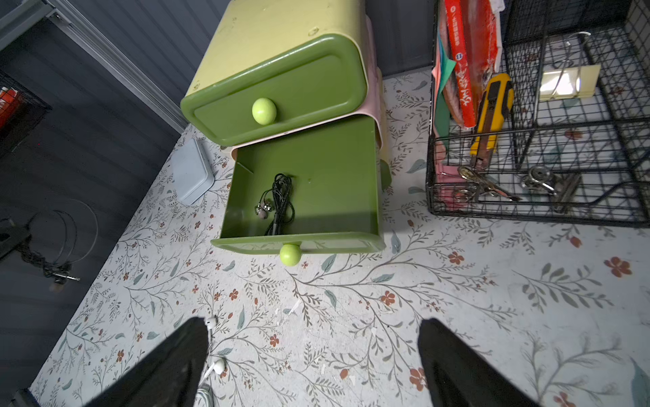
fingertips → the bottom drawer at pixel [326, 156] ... 0.240 metres
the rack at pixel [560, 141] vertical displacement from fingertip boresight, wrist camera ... 0.022 metres up
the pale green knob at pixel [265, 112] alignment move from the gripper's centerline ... 0.050 metres left; 0.060 metres up
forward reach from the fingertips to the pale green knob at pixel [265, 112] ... 0.165 metres
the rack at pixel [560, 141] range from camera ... 0.280 metres
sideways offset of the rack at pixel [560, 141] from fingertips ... 0.300 metres right
